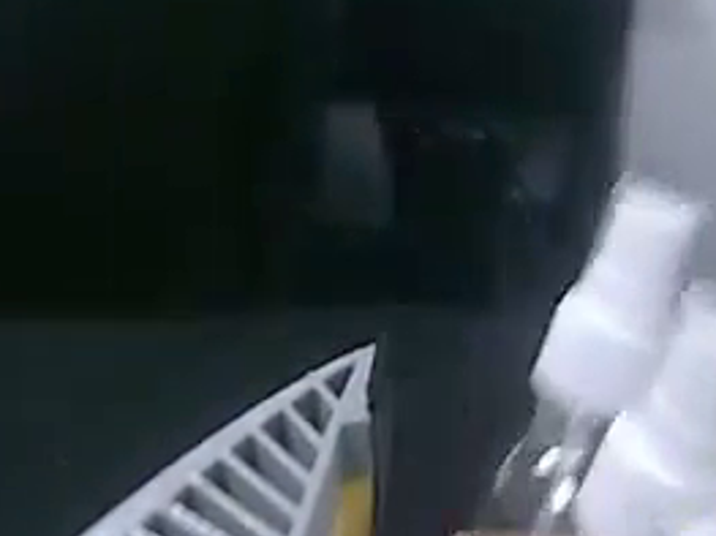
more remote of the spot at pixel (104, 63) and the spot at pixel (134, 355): the spot at pixel (104, 63)
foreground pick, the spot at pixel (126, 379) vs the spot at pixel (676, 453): the spot at pixel (676, 453)
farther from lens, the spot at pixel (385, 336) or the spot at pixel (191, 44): the spot at pixel (191, 44)
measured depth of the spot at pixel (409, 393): 44.3 centimetres
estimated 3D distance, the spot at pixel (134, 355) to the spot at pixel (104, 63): 19.4 centimetres
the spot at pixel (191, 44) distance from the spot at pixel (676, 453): 48.1 centimetres
